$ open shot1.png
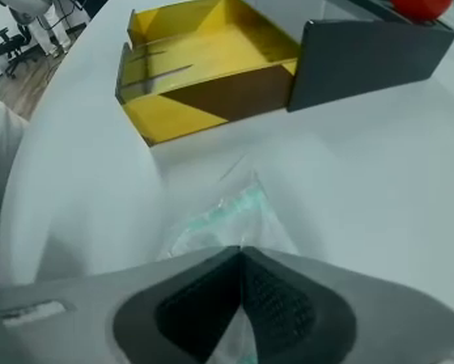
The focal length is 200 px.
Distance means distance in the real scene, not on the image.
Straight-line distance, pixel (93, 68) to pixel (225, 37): 7 inches.
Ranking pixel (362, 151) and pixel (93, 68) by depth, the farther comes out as pixel (93, 68).
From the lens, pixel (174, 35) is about 9 inches away.
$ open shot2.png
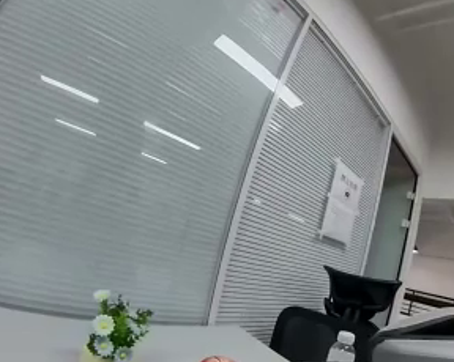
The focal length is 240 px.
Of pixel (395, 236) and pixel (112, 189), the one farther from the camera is pixel (395, 236).
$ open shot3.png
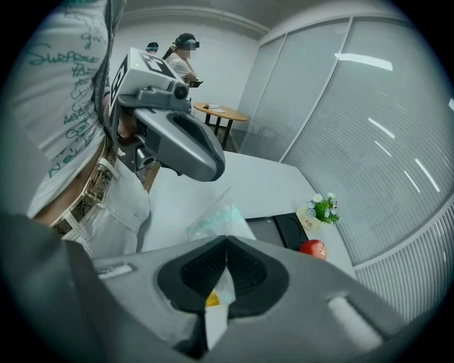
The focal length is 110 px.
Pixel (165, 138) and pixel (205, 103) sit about 86 inches from each other.
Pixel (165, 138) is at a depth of 3 inches.
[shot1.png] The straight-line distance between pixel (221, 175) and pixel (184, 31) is 9 inches.
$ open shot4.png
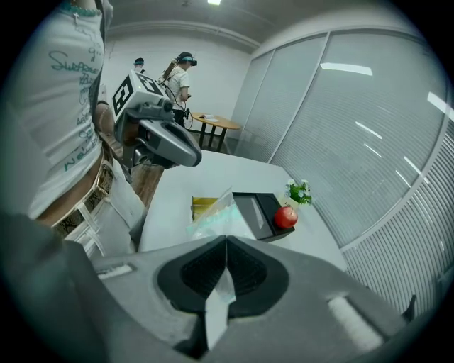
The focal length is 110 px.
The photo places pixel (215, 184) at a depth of 21 inches.
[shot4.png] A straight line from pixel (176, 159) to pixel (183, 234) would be 11 inches long.
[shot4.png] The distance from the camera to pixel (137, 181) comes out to 48 inches.
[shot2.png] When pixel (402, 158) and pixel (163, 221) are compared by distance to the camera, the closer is pixel (163, 221).
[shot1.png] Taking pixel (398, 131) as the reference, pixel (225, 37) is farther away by 3 inches.
